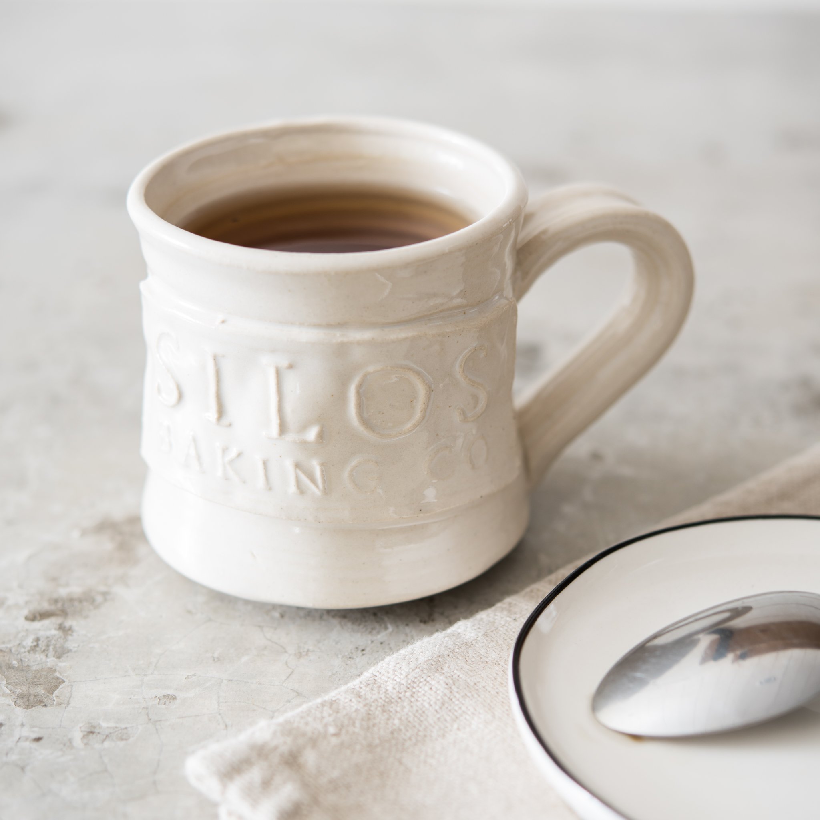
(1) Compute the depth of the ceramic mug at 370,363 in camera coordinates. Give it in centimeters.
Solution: 30.7 cm.
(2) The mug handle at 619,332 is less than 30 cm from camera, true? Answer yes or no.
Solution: No.
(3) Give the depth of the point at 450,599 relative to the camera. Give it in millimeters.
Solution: 350 mm.
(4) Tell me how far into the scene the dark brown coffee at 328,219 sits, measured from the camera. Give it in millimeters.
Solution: 371 mm.
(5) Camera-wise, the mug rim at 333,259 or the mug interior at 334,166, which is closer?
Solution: The mug rim.
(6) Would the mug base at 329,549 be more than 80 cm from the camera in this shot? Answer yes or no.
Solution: No.
